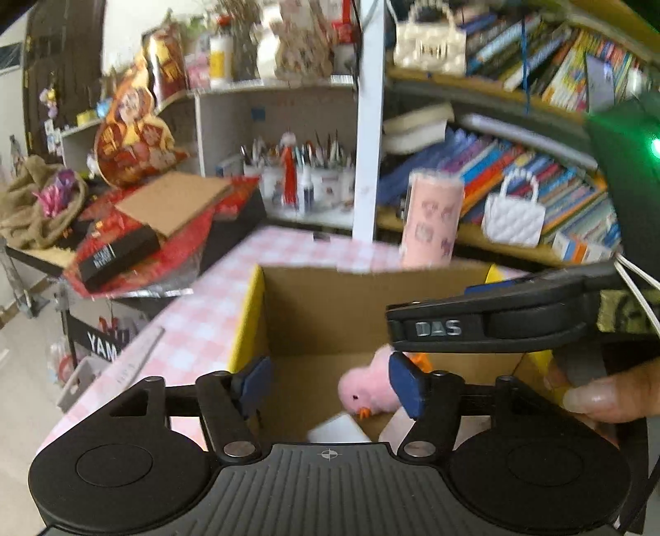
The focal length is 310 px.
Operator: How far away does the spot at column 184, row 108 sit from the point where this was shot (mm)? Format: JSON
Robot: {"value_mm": 660}
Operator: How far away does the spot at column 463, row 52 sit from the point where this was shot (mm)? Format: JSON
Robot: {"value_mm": 368}
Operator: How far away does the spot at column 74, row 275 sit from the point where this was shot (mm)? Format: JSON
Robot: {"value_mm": 434}
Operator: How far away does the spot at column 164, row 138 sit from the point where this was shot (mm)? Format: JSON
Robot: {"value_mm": 595}
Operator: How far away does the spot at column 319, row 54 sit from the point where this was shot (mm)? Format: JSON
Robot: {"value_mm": 455}
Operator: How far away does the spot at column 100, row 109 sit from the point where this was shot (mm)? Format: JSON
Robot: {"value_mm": 710}
